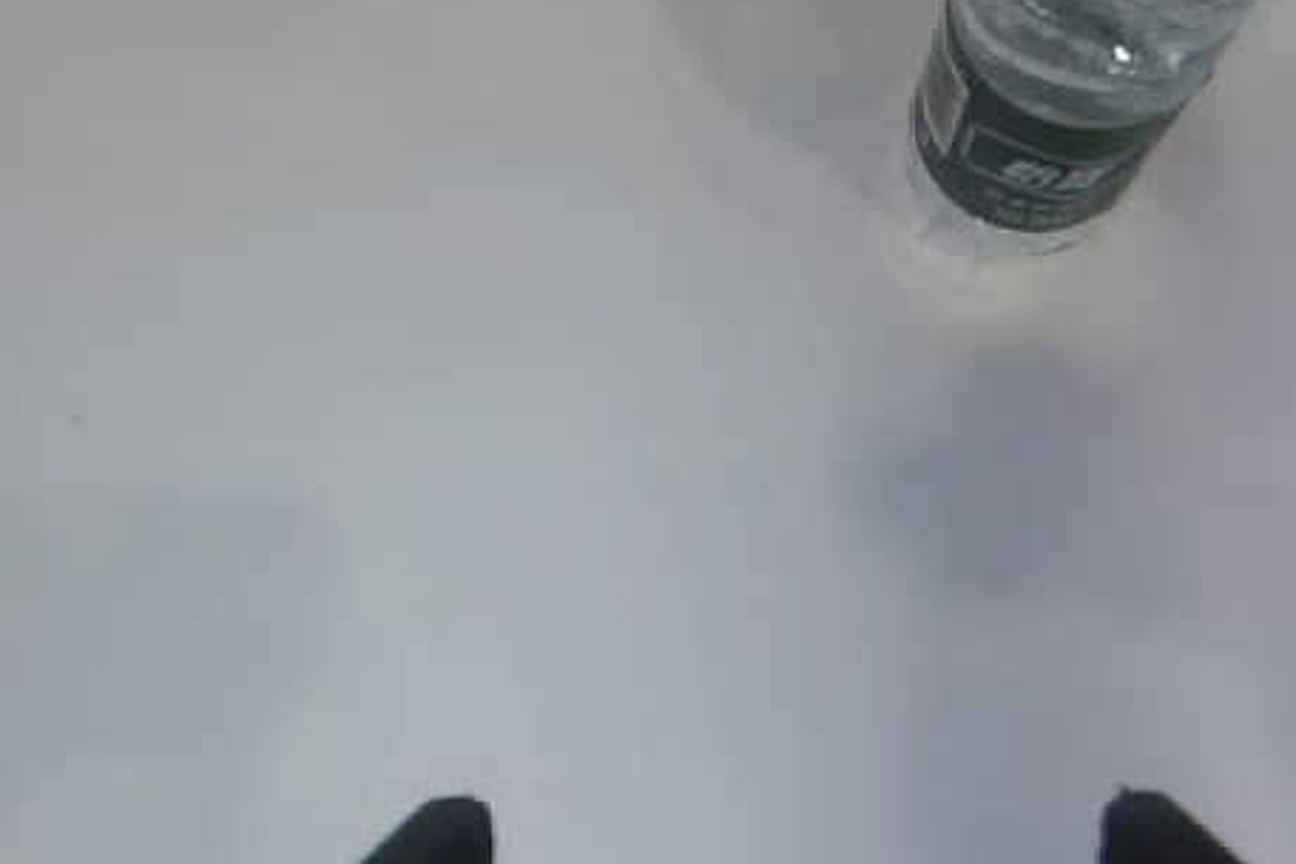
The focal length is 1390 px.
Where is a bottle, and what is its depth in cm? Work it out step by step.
Location: (1095, 4)
Opposite edges: (946, 17), (1193, 93)
Size in the image = √((1193 - 946)² + (93 - 17)²) = 258 px
Physical size ≈ 5.1 cm
Distance from the camera = focal length × physical size / size in the image = 1390 × 5.1 / 258 = 27.5 cm
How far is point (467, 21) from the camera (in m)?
0.361
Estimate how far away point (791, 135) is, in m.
0.360
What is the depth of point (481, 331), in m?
0.346
